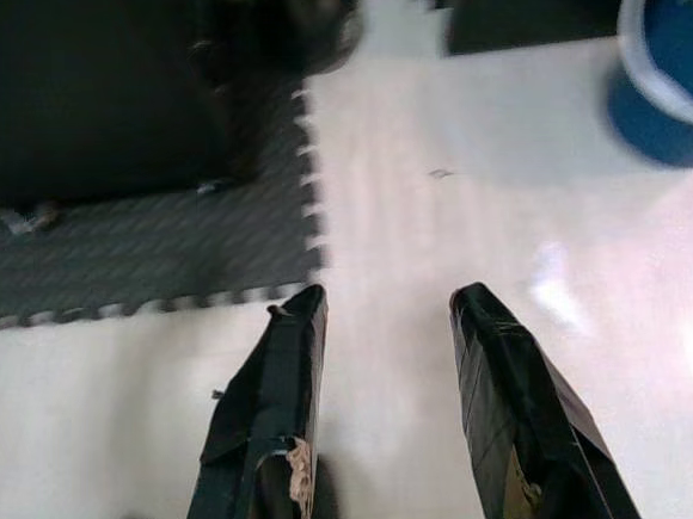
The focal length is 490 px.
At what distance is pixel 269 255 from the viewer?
28.77 inches

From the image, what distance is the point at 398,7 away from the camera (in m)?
0.879

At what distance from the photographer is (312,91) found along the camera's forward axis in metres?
0.836

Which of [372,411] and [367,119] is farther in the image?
[367,119]

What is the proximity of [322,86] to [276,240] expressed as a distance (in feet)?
0.978

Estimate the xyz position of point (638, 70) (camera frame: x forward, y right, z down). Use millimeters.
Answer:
(624, 379, -245)

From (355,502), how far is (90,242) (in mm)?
559

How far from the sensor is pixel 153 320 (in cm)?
72.3

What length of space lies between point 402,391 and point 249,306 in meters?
0.251

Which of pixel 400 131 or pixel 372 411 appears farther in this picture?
pixel 400 131

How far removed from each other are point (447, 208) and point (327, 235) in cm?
18.9

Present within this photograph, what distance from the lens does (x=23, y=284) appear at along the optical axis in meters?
0.756

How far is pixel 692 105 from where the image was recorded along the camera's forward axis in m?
0.592

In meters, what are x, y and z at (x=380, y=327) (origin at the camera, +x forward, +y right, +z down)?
(0.682, 0.048, 0.095)

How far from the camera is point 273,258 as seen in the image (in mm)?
729

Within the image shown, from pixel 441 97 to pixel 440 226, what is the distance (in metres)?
0.246

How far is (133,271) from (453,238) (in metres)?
0.495

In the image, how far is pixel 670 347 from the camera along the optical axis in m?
0.665

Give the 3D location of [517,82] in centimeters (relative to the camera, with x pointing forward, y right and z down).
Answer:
(83.5, 29.8, -30.8)

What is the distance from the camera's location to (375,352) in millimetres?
670
